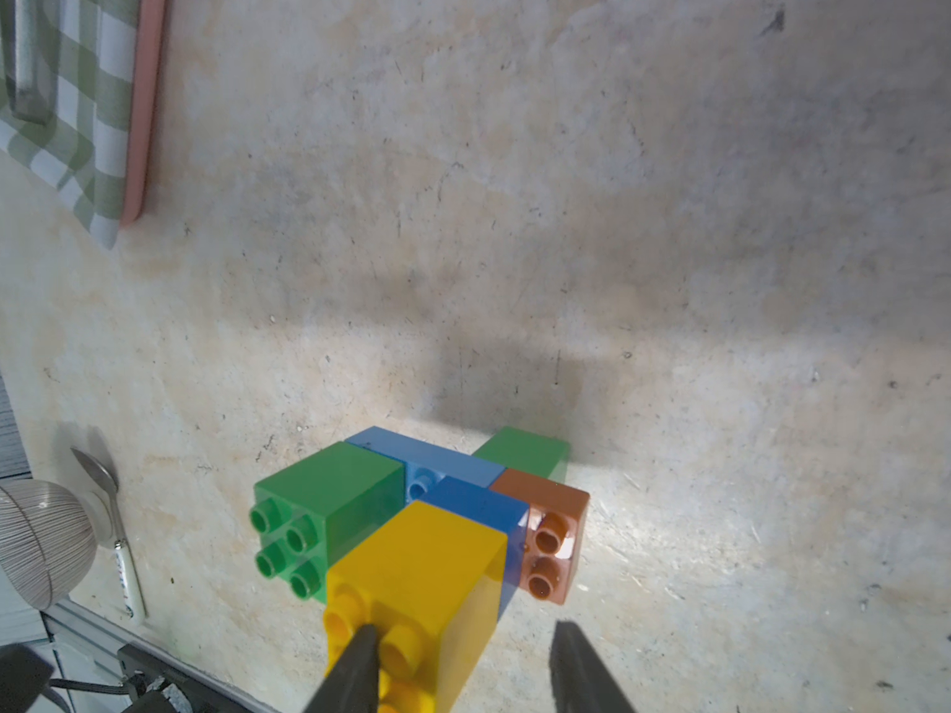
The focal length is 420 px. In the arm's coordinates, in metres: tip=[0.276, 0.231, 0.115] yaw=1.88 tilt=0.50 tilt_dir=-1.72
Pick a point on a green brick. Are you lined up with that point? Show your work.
Green brick: at (527, 452)
Going straight down, the gripper lands at: (476, 632)
Offset right in the picture ~ -0.017 m, ignoring height (the point only appears right of the landing spot because of the viewpoint)
Offset up in the picture ~ 0.008 m
Picture right, in the arm's axes = (cos(yaw), sin(yaw)) = (cos(1.88), sin(1.88)) = (-0.304, 0.953)
Picture up, in the arm's axes = (-sin(yaw), cos(yaw)) = (-0.953, -0.304)
Move = offset right * picture right + offset up * picture up = -0.017 * (-0.304, 0.953) + 0.008 * (-0.953, -0.304) = (-0.002, -0.019) m
New position = tip + move = (0.276, 0.231) + (-0.002, -0.019) = (0.274, 0.212) m
Length of the move = sqrt((-0.002)**2 + (-0.019)**2) = 0.019 m
Lined up (within 0.02 m)? 0.019 < 0.02, so yes
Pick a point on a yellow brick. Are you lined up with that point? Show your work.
Yellow brick: at (416, 583)
Going straight down, the gripper lands at: (476, 632)
Offset right in the picture ~ -0.010 m
Offset up in the picture ~ 0.014 m
Picture right, in the arm's axes = (cos(yaw), sin(yaw)) = (cos(1.88), sin(1.88)) = (-0.304, 0.953)
Picture up, in the arm's axes = (-sin(yaw), cos(yaw)) = (-0.953, -0.304)
Move = offset right * picture right + offset up * picture up = -0.010 * (-0.304, 0.953) + 0.014 * (-0.953, -0.304) = (-0.010, -0.014) m
New position = tip + move = (0.276, 0.231) + (-0.010, -0.014) = (0.266, 0.217) m
Length of the move = sqrt((-0.010)**2 + (-0.014)**2) = 0.017 m
Lined up (within 0.02 m)? 0.017 < 0.02, so yes
